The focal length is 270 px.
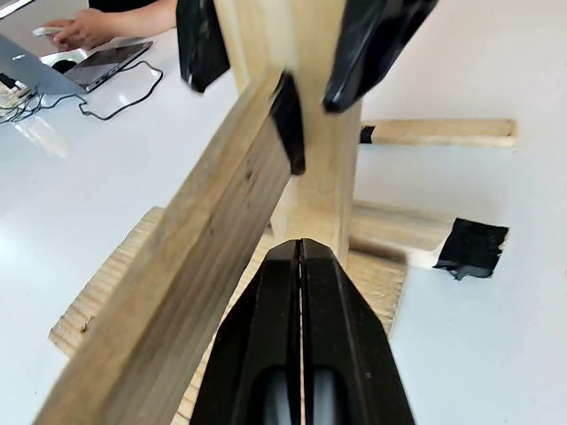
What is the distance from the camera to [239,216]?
0.073 m

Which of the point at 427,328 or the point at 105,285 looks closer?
the point at 427,328

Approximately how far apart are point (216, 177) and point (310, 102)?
0.130ft

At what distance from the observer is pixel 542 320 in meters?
0.137

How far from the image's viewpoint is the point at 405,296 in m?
0.165

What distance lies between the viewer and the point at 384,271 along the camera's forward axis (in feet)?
0.527

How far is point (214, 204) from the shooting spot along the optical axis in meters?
0.062

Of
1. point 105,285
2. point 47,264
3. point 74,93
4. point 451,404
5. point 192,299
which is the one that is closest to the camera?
point 192,299

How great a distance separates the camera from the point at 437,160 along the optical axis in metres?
0.218

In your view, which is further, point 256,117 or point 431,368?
point 431,368

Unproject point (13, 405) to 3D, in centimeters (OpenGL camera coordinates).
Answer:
(-21.9, -13.8, -20.4)

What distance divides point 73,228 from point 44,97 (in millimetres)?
730

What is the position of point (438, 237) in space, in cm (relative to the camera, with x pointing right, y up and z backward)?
(8.7, -0.4, -15.9)

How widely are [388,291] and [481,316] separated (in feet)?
0.165

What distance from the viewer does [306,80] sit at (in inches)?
3.09

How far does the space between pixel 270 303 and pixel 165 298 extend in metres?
0.024

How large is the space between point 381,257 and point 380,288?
1.02 inches

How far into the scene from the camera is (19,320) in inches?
10.14

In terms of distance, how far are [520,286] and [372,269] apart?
0.080 meters

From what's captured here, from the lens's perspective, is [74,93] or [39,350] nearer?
[39,350]

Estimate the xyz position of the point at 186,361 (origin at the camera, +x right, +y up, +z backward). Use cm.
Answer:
(-2.6, -3.2, -6.6)

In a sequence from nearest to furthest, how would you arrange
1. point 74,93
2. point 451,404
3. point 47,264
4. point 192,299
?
point 192,299, point 451,404, point 47,264, point 74,93

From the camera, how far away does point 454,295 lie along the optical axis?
0.157 metres
